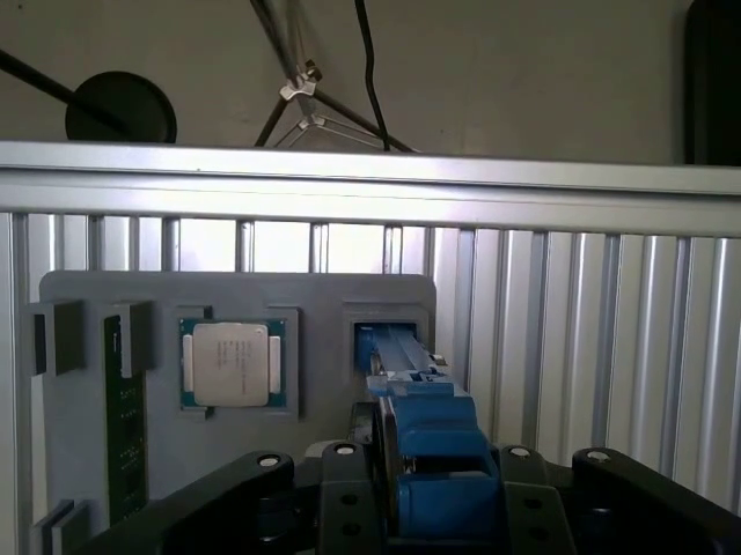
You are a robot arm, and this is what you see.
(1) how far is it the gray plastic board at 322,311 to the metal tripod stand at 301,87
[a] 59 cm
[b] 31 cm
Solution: [a]
